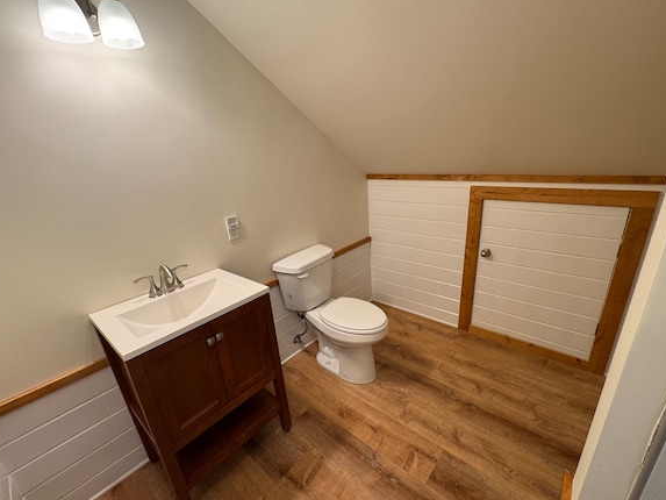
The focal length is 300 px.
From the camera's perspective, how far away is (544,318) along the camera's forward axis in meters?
1.92

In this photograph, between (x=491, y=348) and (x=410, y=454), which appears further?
(x=491, y=348)

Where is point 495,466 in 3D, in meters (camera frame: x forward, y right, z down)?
(1.36, 0.74, 0.99)

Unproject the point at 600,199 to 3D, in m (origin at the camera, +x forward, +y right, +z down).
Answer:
(1.57, 1.38, -0.26)

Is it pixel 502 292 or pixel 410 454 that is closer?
pixel 410 454

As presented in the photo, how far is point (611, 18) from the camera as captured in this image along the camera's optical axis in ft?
2.96

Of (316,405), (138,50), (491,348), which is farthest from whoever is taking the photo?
(491,348)

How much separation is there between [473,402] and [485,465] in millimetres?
361

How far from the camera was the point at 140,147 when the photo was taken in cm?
126

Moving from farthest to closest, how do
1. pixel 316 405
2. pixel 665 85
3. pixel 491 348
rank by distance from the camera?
1. pixel 491 348
2. pixel 316 405
3. pixel 665 85

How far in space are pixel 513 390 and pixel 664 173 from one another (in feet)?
4.28

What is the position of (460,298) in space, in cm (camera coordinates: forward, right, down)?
(225, 95, 36)

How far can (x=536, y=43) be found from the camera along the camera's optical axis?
1.04m

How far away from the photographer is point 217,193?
1.54 metres

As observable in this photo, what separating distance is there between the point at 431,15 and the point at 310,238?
52.8 inches

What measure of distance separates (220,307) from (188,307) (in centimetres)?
32

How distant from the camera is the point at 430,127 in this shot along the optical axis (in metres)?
1.63

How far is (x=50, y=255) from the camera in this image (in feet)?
3.63

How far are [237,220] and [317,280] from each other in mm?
626

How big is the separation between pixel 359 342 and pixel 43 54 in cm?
173

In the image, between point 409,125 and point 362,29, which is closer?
point 362,29

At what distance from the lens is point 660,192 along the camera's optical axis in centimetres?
142

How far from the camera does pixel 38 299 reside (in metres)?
1.10
